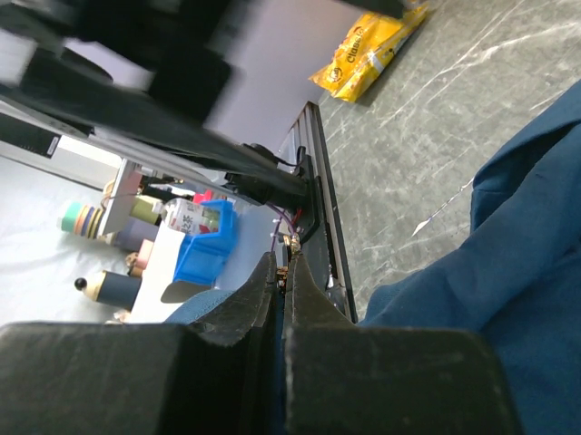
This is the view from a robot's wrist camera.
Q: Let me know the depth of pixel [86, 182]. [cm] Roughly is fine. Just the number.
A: 302
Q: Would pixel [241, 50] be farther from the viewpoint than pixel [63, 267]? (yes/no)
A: no
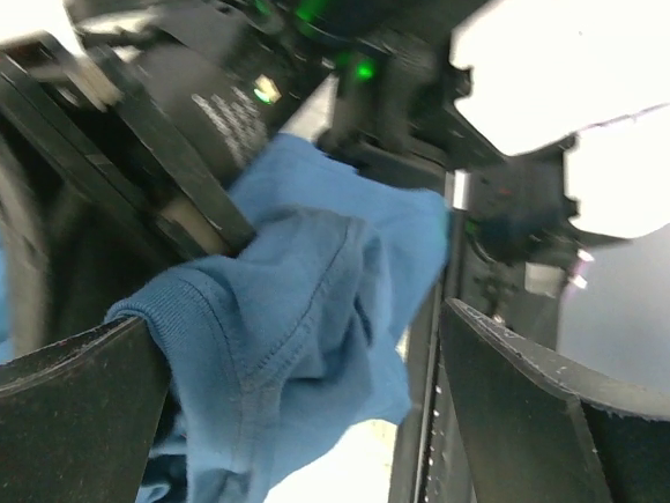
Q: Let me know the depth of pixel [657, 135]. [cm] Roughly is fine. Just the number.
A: 26
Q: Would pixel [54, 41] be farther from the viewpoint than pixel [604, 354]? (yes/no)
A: no
